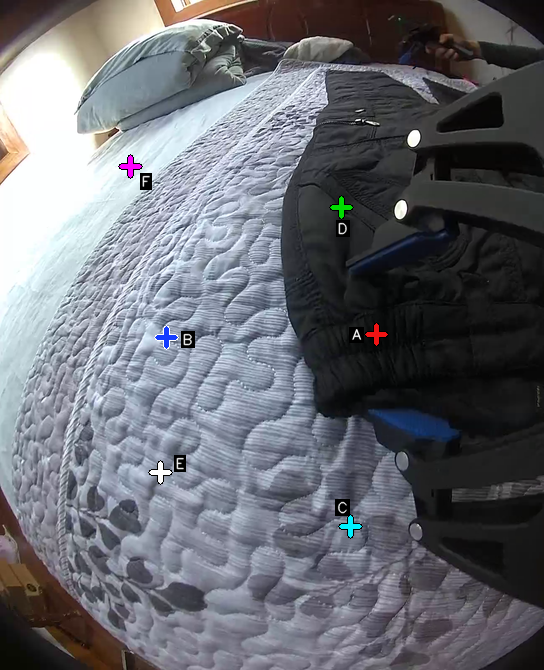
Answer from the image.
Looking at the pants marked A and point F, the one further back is point F.
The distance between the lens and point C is 8.6 centimetres.
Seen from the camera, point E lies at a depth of 11.4 centimetres.
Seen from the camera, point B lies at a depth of 15.5 centimetres.
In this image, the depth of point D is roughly 15.8 centimetres.
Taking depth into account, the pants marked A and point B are 12.6 centimetres apart.
